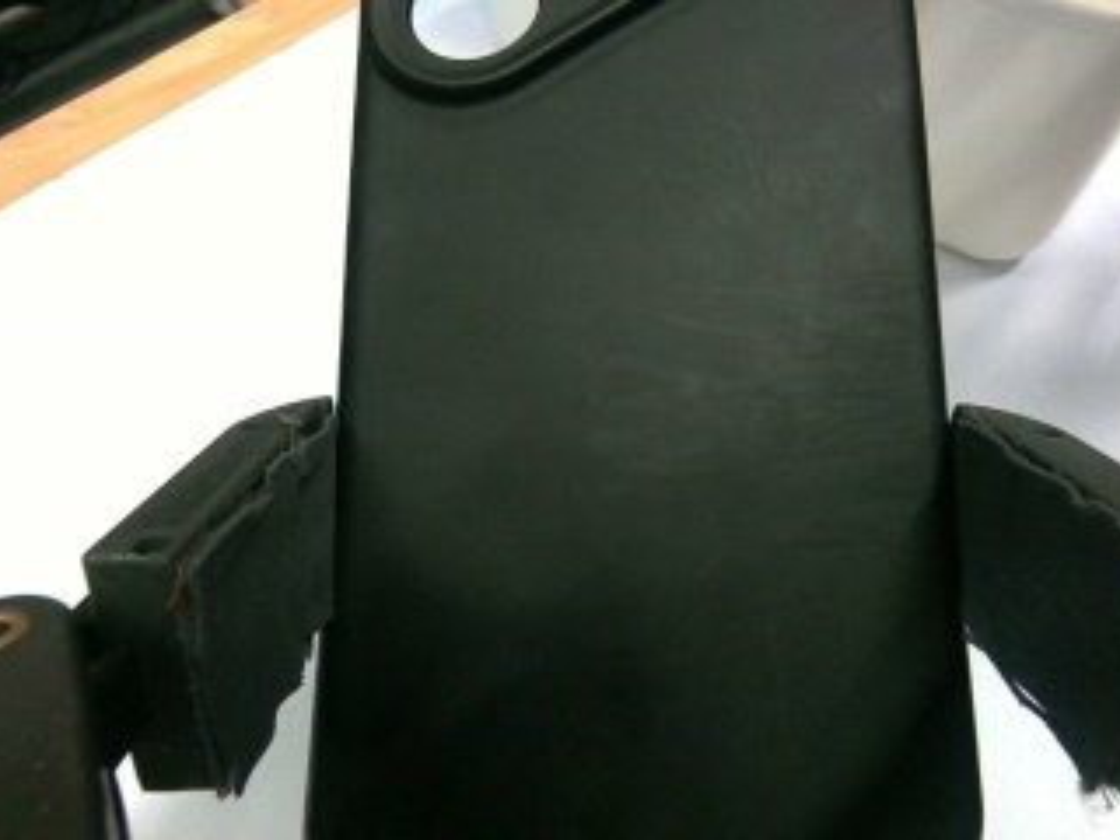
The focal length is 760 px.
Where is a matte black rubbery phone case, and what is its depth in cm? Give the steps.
Location: (645, 638)
Edge pixels: (341, 420), (943, 420)
Size in the image = 943 - 341 = 602 px
True size ≈ 7.8 cm
Depth = focal length · true size / size in the image = 760 · 7.8 / 602 = 9.8 cm
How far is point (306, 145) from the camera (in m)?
0.342
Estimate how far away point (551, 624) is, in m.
0.094
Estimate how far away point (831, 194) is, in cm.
10.3
